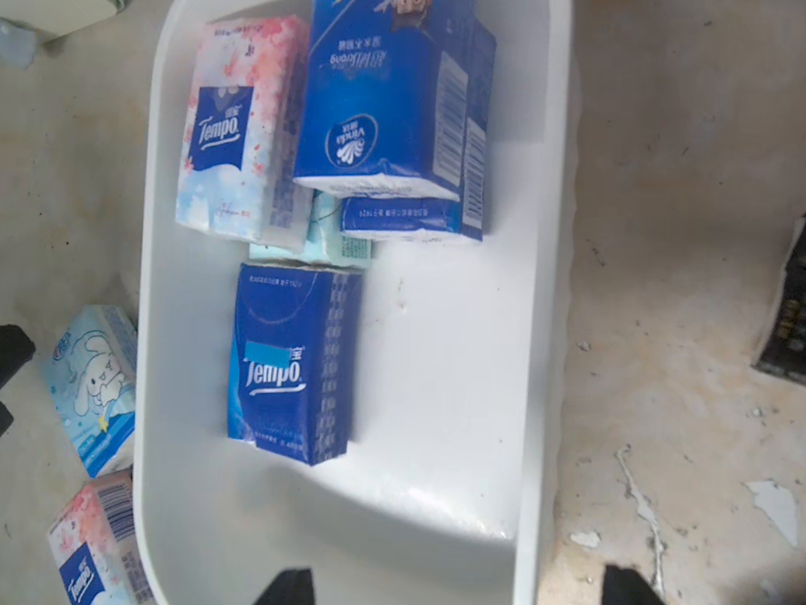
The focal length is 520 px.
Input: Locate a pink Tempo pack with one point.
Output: (235, 128)
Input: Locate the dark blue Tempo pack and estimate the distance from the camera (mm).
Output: (293, 363), 211 millimetres
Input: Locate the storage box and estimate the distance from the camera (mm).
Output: (438, 410), 216 millimetres
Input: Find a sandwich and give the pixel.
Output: not in frame
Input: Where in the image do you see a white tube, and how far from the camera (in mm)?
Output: no white tube visible
